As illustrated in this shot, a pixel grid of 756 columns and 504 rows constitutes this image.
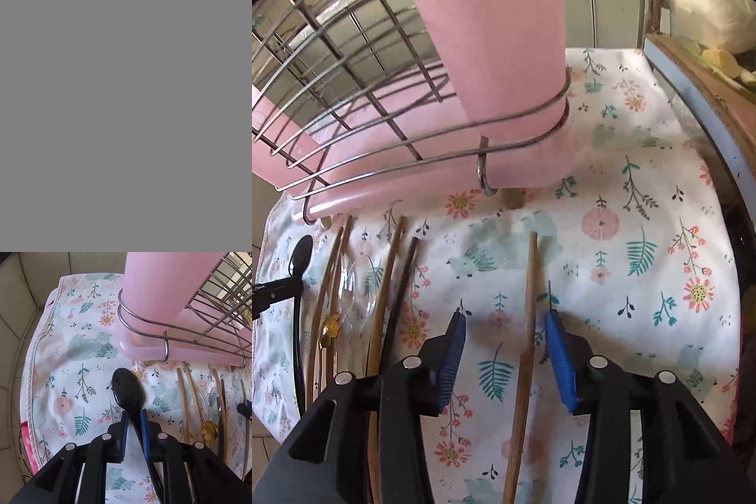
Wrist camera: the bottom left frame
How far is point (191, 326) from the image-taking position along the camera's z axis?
0.131 m

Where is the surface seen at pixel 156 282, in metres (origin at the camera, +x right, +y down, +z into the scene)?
(0.018, -0.062, 0.057)

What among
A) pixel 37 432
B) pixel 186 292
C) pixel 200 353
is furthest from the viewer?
pixel 200 353

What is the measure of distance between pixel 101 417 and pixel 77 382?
48mm

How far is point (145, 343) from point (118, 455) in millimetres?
101

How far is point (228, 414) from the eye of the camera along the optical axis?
140 millimetres

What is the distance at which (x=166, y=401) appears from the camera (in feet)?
0.435

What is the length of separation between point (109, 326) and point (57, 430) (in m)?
0.147

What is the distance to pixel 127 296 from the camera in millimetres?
82

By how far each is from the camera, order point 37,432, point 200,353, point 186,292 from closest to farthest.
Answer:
1. point 186,292
2. point 37,432
3. point 200,353

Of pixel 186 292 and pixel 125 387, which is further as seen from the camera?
pixel 125 387

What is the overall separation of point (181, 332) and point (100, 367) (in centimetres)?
10.4

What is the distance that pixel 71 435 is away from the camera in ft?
0.365

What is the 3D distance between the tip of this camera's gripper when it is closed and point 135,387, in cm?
3.1

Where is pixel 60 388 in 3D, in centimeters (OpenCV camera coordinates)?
(-7.7, 1.2, 12.5)

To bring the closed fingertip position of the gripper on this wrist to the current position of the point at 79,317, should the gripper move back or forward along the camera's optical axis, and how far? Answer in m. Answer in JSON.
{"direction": "forward", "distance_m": 0.025}

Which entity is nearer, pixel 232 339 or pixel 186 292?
pixel 186 292

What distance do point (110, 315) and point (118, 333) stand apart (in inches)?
2.36

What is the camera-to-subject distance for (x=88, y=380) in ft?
0.433

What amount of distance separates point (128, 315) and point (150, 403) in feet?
0.314

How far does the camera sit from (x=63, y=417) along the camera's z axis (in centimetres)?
11.4

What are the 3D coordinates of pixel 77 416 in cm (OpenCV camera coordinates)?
(-5.3, 4.1, 11.7)

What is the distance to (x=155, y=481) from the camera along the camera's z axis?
0.097 metres

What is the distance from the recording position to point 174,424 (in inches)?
5.11

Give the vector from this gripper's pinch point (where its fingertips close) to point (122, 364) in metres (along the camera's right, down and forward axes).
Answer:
(-0.014, -0.058, 0.016)

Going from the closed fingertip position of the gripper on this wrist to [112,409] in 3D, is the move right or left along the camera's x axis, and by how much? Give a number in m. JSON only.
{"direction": "left", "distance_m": 0.024}
